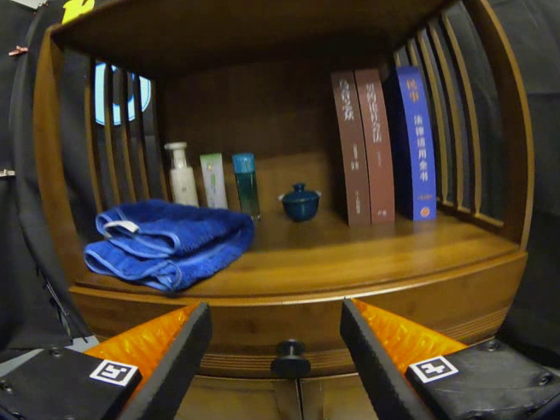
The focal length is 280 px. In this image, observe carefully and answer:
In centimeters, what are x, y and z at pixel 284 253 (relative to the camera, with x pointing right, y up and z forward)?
(0.6, -6.1, 34.3)

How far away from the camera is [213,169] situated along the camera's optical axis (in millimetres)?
481

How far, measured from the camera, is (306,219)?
0.470 m

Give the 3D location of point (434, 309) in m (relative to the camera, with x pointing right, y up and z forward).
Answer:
(0.150, -0.114, 0.227)

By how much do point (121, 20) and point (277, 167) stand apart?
0.424 meters

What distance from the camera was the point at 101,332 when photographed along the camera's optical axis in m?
0.265

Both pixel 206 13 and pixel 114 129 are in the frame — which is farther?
pixel 114 129

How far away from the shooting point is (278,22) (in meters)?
0.327

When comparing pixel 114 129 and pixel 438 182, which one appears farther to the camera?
pixel 438 182

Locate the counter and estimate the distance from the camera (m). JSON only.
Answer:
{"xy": [371, 256], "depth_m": 0.298}

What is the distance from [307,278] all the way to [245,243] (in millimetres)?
128

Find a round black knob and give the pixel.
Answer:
[290,358]

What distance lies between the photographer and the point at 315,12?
0.297 meters

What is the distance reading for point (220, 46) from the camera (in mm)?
400

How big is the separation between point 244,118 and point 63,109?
0.899 metres

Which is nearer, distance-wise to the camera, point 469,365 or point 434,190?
point 469,365

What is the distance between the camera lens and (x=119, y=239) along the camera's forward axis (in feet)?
0.981

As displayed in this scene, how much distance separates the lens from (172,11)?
241mm

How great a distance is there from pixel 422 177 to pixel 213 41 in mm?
416

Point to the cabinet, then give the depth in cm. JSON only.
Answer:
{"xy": [277, 230], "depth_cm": 43.2}
